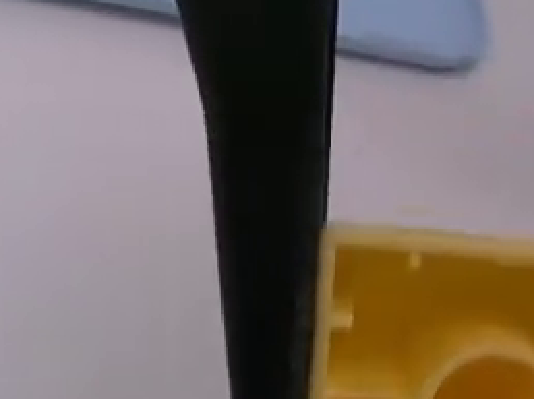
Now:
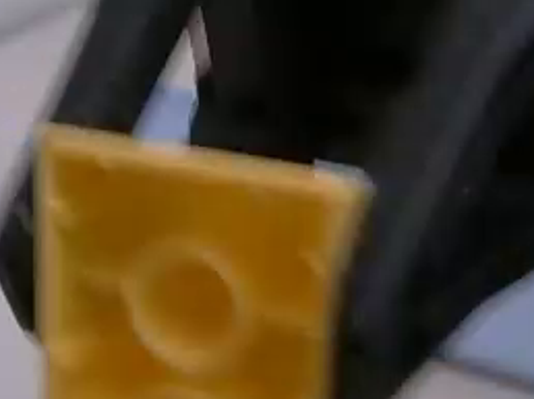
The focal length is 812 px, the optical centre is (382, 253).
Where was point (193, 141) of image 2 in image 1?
moved
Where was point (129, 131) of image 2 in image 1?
moved
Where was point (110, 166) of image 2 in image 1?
moved
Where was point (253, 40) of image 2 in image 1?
moved
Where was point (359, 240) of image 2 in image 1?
moved
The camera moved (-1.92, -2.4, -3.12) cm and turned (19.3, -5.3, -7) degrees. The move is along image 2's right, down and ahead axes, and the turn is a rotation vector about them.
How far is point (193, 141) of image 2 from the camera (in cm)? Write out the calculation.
Same point in image 1: it moved, so can't triangulate
Depth ≈ 13.6 cm
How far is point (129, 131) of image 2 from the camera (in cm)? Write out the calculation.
Same point in image 1: it moved, so can't triangulate
Depth ≈ 9.1 cm
